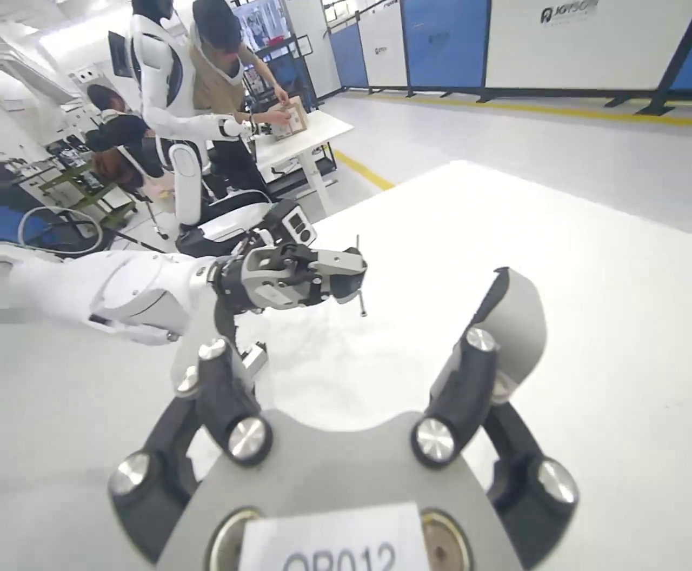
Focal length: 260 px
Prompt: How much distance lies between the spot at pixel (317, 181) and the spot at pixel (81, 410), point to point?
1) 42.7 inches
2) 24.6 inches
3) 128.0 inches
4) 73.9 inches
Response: 4

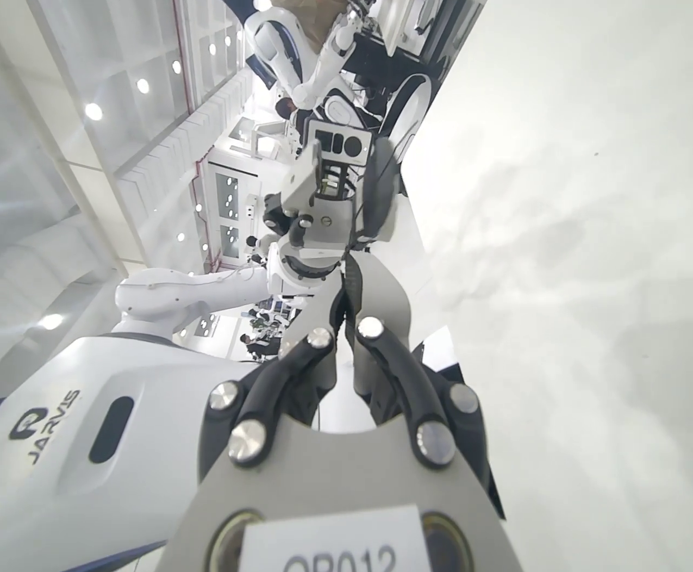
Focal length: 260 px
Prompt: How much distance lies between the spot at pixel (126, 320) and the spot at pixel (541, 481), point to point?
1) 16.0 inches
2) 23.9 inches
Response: 2

